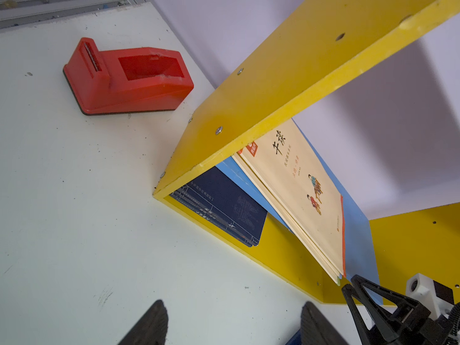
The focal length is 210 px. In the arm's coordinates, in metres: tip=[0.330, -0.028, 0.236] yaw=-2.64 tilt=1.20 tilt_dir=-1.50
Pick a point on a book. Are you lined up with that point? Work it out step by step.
Book: pixel (278, 162)
Where the gripper would land if lowered straight down: (86, 319)
Offset right in the image ~ 0.135 m
Offset up in the image ~ 0.177 m
Image right, in the arm's axes = (cos(yaw), sin(yaw)) = (cos(-2.64), sin(-2.64)) = (-0.877, -0.481)
Image up, in the arm's axes = (-sin(yaw), cos(yaw)) = (0.481, -0.877)
Move = offset right * image right + offset up * image up = 0.135 * (-0.877, -0.481) + 0.177 * (0.481, -0.877) = (-0.033, -0.220) m
Target = tip + move = (0.330, -0.028) + (-0.033, -0.220) = (0.297, -0.248) m
Distance to move = sqrt((-0.033)**2 + (-0.220)**2) = 0.222 m
Lined up (within 0.02 m)? 0.222 >= 0.02, so no
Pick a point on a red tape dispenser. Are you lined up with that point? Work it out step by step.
Red tape dispenser: pixel (109, 80)
Where the gripper would land if lowered straight down: (86, 319)
Offset right in the image ~ -0.071 m (measured parallel to the ground, though from here the point appears right of the landing spot)
Offset up in the image ~ 0.230 m
Image right, in the arm's axes = (cos(yaw), sin(yaw)) = (cos(-2.64), sin(-2.64)) = (-0.877, -0.481)
Image up, in the arm's axes = (-sin(yaw), cos(yaw)) = (0.481, -0.877)
Move = offset right * image right + offset up * image up = -0.071 * (-0.877, -0.481) + 0.230 * (0.481, -0.877) = (0.173, -0.168) m
Target = tip + move = (0.330, -0.028) + (0.173, -0.168) = (0.503, -0.196) m
Distance to move = sqrt(0.173**2 + (-0.168)**2) = 0.241 m
Lined up (within 0.02 m)? 0.241 >= 0.02, so no
